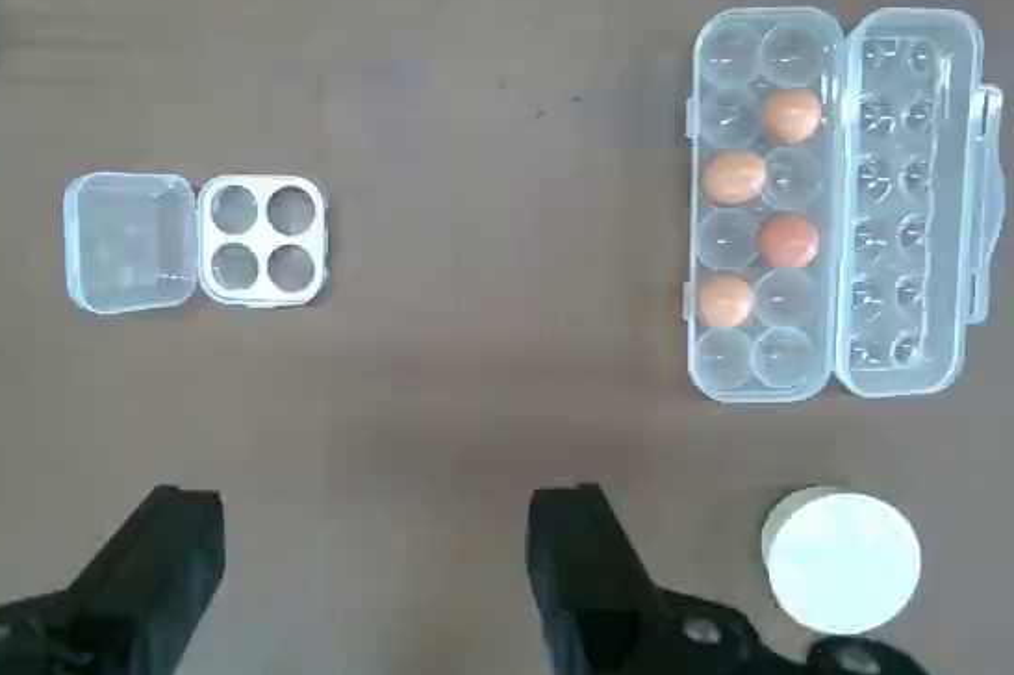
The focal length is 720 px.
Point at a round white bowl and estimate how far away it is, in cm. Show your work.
Position in the image: (838, 560)
Opposite edges: (762, 560), (920, 560)
Apparent span = 920 - 762 = 158 px
Actual span: about 12.7 cm
Distance from the camera = focal length * actual span / apparent span = 720 * 12.7 / 158 = 57.9 cm
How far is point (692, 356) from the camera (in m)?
0.57
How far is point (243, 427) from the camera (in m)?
0.63
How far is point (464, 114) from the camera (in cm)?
59.0
